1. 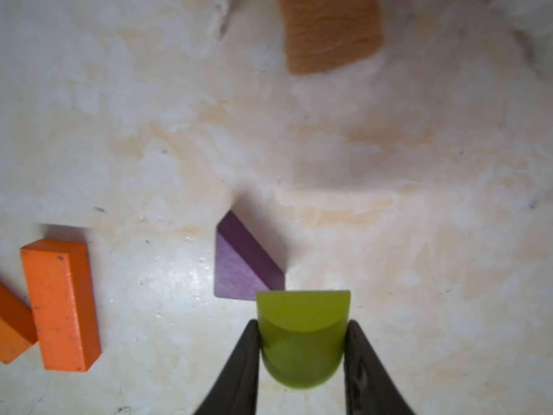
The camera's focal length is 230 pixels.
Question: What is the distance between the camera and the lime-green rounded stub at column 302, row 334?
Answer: roughly 8.1 cm

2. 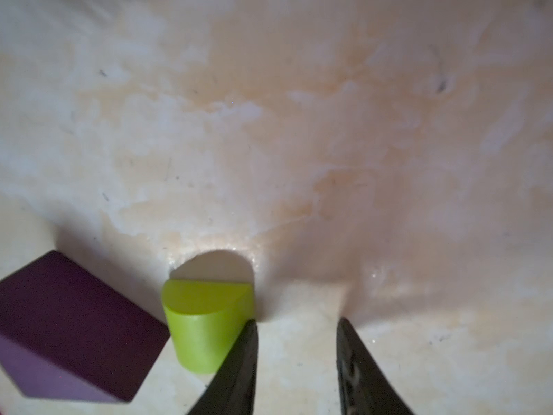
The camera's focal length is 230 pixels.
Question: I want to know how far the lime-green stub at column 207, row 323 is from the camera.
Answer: roughly 8.4 cm

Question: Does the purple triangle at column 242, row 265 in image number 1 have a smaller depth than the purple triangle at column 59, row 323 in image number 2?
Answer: no

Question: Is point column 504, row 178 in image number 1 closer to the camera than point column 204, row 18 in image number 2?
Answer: no

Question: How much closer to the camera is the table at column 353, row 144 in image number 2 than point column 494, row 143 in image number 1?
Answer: 6.7 cm

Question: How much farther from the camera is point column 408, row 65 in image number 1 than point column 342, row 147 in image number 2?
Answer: 5.7 cm

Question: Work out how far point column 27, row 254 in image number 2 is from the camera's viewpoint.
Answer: roughly 10.6 cm

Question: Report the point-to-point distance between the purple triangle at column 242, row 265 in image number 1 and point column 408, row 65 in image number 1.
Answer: roughly 14.5 cm

